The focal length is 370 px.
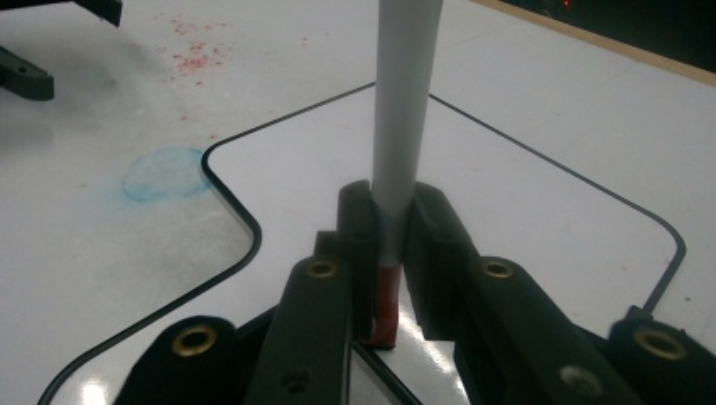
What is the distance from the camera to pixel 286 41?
0.32m

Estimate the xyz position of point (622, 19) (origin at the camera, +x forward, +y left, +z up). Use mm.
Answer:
(1343, -977, 675)

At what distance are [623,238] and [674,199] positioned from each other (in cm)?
5.8

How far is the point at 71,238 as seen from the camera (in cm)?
16.1

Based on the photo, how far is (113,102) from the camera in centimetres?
23.8

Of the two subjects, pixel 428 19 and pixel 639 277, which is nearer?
pixel 428 19

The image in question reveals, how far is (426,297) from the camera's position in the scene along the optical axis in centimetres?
7.8

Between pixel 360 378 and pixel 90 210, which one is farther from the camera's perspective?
pixel 90 210

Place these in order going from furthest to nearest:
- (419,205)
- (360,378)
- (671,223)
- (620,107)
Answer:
1. (620,107)
2. (671,223)
3. (360,378)
4. (419,205)

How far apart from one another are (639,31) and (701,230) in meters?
1.53

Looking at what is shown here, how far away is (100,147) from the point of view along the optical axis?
205 millimetres

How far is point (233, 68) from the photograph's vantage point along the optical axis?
28.0cm

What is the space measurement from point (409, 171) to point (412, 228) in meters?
0.01

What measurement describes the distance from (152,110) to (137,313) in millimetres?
147

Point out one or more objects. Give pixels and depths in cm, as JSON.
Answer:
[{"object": "white marker", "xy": [404, 108], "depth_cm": 7.4}]

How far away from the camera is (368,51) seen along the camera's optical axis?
1.033 ft

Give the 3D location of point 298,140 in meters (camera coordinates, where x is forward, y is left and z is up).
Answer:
(0.214, 0.035, 0.036)

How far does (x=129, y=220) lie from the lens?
0.17 metres
